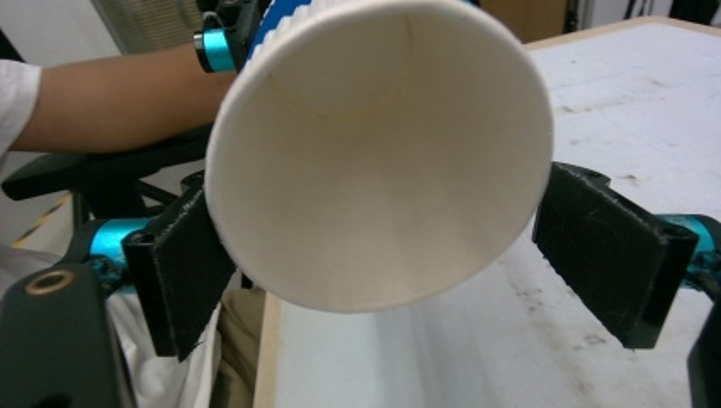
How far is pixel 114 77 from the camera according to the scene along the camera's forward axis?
13.11 inches

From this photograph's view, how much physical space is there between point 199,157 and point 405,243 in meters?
0.324

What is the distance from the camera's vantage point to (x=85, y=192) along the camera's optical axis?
0.383 meters

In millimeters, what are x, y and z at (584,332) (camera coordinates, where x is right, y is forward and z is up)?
(112, 183, -64)

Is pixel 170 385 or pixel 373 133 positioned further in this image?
pixel 170 385

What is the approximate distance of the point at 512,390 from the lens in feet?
0.553

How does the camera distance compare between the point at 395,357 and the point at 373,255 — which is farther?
the point at 395,357

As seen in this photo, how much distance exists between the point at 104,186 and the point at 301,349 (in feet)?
1.016

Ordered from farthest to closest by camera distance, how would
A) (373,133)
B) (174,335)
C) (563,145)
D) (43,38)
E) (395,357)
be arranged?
(43,38), (563,145), (395,357), (373,133), (174,335)

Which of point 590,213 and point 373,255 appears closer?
point 590,213

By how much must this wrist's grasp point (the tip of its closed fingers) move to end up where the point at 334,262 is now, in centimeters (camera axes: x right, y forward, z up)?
(-1.7, 0.7, -1.1)

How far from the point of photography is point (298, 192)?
0.110 meters

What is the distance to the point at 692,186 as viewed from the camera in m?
0.247

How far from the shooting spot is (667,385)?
0.157 m

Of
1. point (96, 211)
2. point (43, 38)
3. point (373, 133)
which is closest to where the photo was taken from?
point (373, 133)

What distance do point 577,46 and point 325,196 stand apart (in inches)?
20.36

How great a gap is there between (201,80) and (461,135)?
0.301 meters

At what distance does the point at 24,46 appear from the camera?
1.658 m

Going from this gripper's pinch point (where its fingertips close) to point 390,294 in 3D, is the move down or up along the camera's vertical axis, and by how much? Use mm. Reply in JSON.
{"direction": "down", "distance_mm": 20}

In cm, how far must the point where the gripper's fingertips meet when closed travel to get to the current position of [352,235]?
1.1

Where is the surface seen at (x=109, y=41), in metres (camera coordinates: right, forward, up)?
(-1.170, 1.712, 0.763)

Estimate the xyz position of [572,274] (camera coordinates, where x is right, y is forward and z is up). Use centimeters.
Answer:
(5.2, 9.0, -1.7)

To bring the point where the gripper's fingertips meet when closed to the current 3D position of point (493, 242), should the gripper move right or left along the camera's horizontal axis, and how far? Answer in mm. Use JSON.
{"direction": "right", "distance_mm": 26}

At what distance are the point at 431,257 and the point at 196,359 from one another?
0.781ft

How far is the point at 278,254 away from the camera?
0.343 ft

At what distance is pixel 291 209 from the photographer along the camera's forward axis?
10.4 cm

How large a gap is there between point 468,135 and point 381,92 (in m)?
0.046
